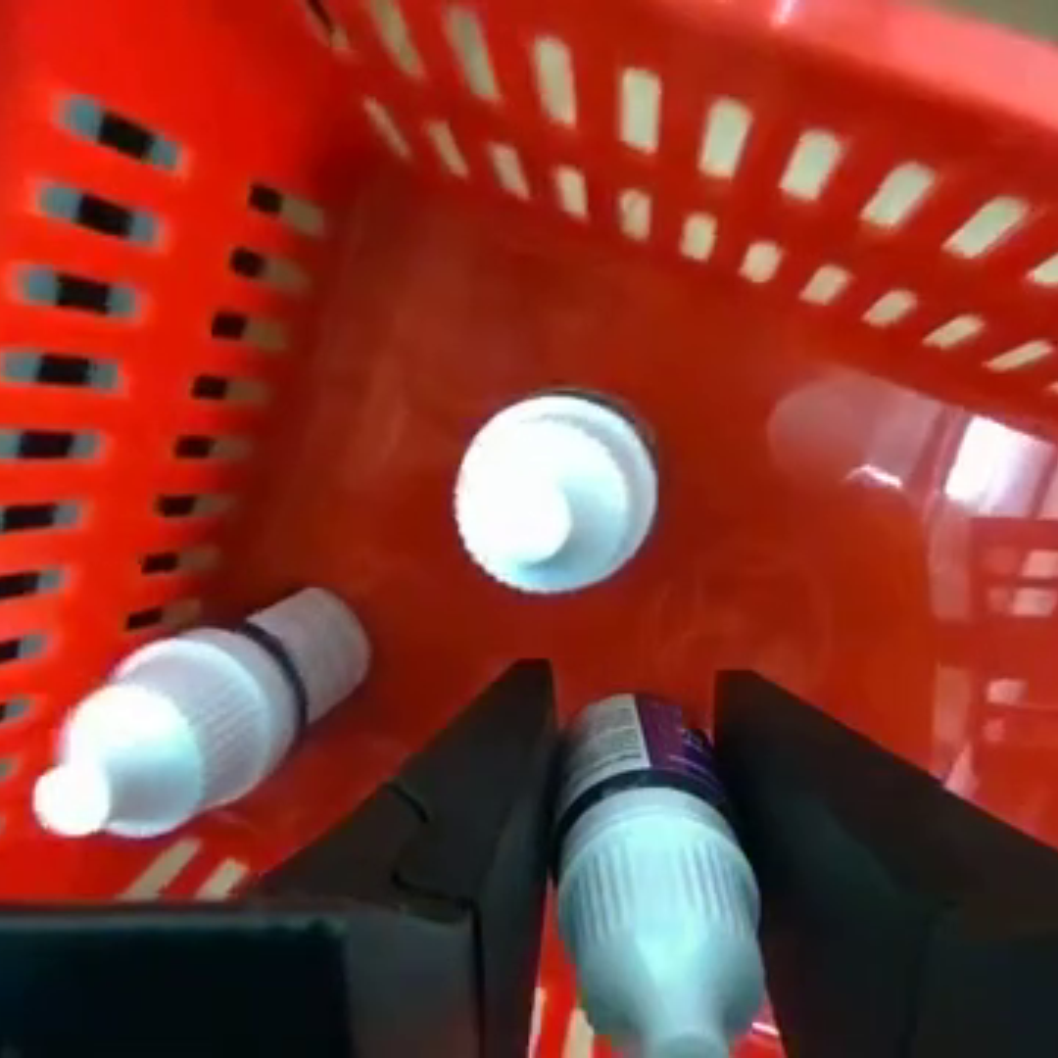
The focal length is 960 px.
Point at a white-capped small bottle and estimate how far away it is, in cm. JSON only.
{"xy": [662, 897], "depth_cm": 7.5}
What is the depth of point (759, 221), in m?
0.088
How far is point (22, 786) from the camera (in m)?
0.103
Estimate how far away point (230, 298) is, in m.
0.103
